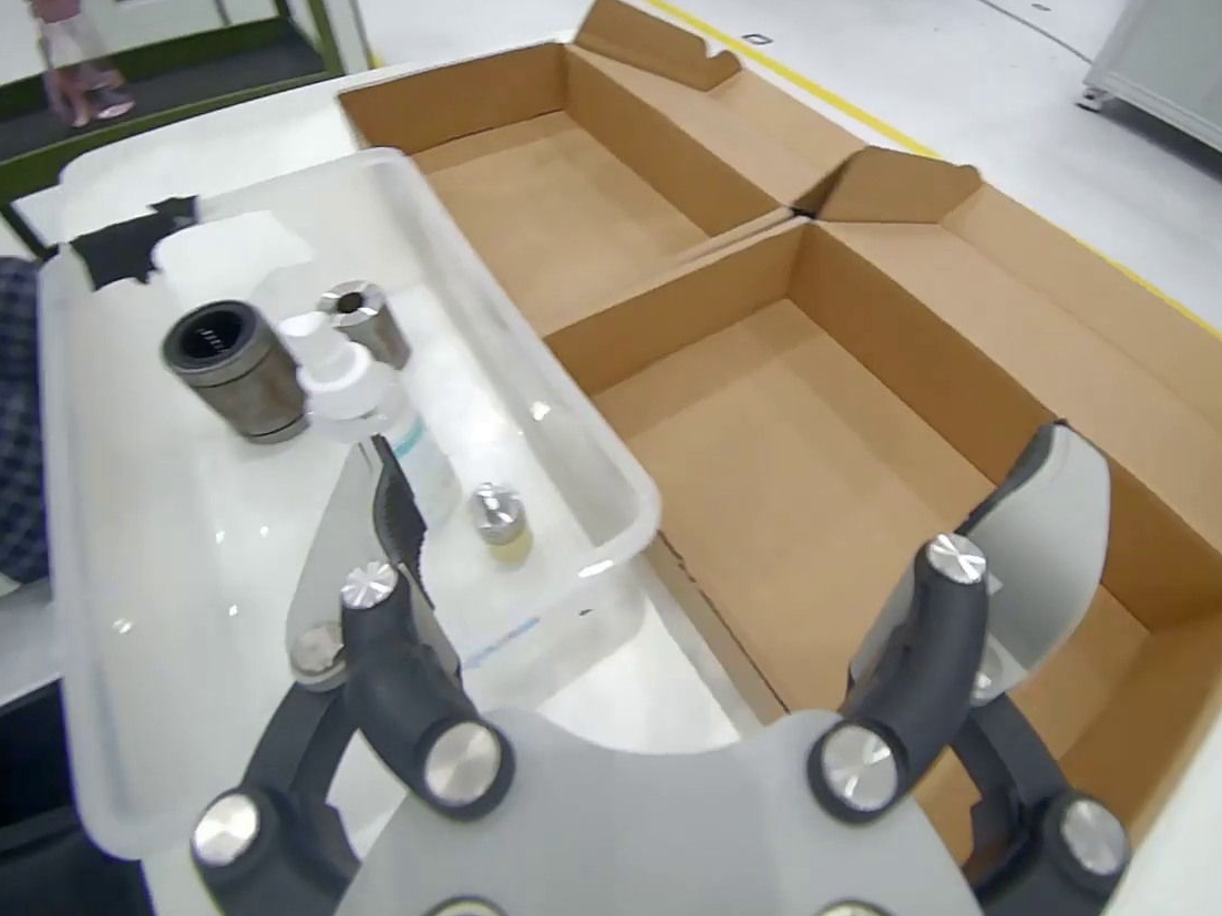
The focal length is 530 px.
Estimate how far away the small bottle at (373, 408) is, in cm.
21.2
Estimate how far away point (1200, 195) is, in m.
2.016
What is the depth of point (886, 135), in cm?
190.0
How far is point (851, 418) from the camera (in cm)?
35.1
